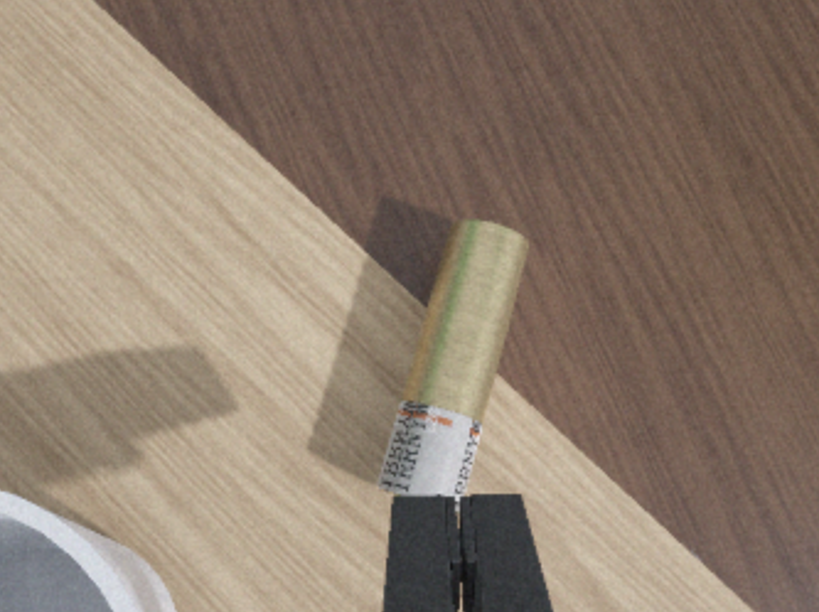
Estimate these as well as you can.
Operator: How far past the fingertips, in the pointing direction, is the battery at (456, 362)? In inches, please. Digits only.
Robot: 2.0
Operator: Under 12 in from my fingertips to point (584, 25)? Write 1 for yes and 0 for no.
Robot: 1
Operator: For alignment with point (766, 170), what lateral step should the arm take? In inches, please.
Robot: right 3.7
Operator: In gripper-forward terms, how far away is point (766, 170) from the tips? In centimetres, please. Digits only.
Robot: 11.1
